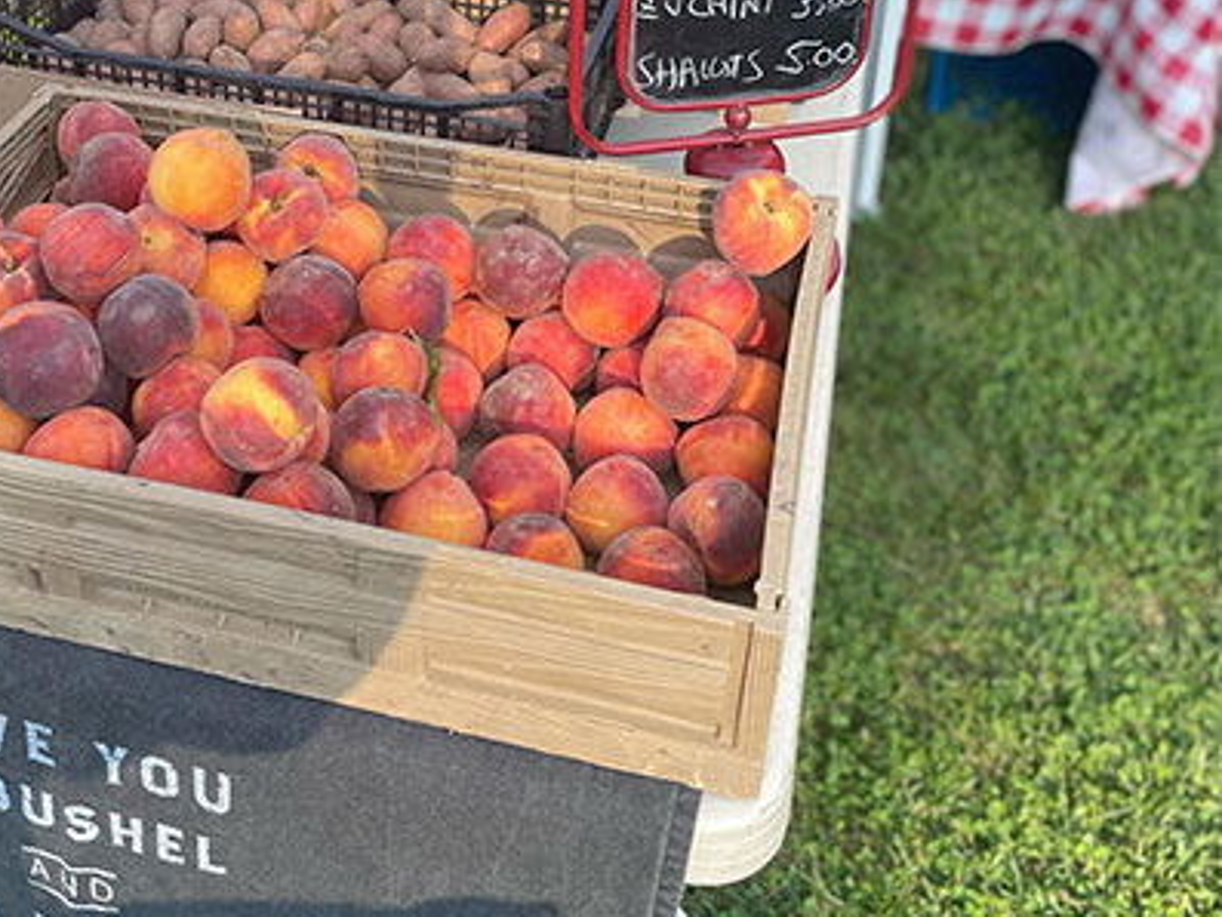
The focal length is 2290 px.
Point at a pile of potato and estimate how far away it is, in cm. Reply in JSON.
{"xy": [327, 32], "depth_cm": 189.5}
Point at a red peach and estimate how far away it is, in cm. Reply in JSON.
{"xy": [41, 358], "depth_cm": 135.4}
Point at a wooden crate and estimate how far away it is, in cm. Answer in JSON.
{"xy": [290, 558], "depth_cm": 128.9}
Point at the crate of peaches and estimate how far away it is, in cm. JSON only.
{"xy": [321, 423], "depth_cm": 137.5}
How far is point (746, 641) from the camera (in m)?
1.233
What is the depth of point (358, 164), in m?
1.601
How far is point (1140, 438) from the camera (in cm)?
268.0
